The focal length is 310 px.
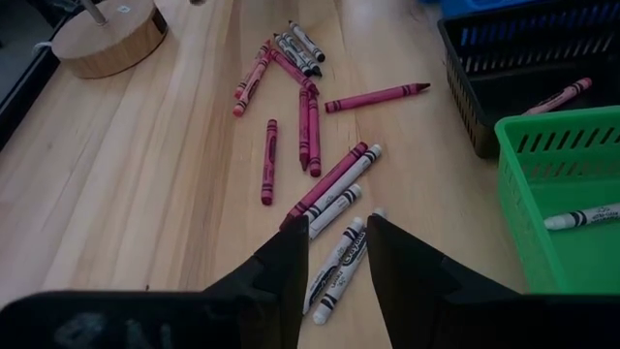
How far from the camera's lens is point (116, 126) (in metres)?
0.33

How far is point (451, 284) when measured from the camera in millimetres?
62

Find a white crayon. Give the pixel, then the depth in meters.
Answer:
[338,269], 0.198 meters

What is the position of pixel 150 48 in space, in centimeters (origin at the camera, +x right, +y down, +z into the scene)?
(-20.4, -16.2, 39.4)

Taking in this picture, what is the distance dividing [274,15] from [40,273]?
357mm

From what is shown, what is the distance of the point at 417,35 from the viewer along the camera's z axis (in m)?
0.32

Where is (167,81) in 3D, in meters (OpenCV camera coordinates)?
(-0.165, -0.108, 0.355)

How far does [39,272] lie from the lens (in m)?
0.24

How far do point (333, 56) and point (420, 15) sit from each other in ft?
0.35

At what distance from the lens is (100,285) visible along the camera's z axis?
22.5cm

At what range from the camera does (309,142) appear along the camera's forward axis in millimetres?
257

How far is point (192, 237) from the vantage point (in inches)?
9.20

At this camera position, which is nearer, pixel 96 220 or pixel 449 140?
pixel 449 140

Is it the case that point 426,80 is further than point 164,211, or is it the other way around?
point 426,80

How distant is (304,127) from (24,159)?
301mm

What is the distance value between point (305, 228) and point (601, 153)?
19.6 cm

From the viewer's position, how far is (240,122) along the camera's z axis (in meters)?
0.29

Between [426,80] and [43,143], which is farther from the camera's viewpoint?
[43,143]
